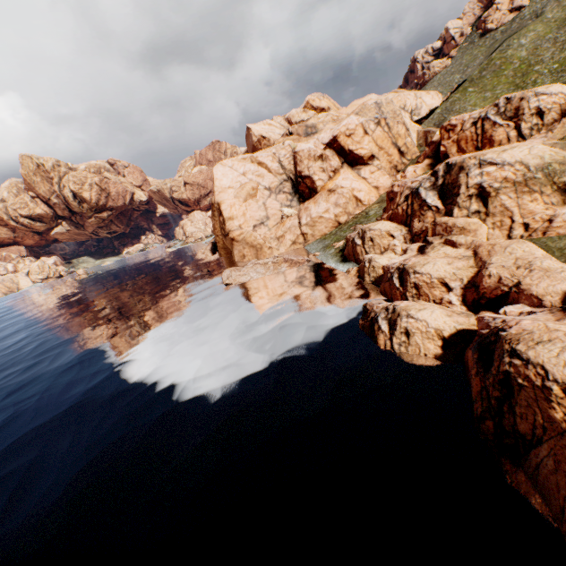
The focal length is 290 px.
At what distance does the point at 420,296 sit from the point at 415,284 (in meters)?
0.98

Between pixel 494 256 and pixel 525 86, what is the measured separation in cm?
6675

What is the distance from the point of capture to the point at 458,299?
18940 mm

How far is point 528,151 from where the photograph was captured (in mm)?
23277

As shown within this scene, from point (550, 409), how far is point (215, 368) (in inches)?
713

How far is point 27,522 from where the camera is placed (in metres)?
12.8

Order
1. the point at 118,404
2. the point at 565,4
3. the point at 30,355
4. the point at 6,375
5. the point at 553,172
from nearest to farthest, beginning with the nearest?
the point at 118,404, the point at 553,172, the point at 6,375, the point at 30,355, the point at 565,4

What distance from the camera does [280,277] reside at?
38624mm

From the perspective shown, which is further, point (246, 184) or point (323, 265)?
point (246, 184)

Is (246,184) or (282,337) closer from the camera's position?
(282,337)

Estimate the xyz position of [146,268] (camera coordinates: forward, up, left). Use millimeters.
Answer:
(79141, 4084, 37750)

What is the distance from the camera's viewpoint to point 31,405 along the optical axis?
22.7 meters

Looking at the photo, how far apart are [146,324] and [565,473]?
3567 cm

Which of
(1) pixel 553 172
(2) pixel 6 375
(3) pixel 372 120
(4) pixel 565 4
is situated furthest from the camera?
(4) pixel 565 4

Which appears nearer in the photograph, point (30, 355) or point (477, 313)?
point (477, 313)

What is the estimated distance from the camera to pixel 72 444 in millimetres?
17041

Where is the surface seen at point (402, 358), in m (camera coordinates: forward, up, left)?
(16.79, -4.43, -7.00)

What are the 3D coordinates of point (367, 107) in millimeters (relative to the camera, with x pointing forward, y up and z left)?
(59209, 36139, -17482)

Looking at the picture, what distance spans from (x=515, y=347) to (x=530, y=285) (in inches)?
276

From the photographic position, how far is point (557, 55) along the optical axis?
59.5 meters

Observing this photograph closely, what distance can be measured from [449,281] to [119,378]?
26.2 m

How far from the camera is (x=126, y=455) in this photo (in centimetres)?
1510

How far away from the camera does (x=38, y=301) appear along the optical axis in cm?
7244
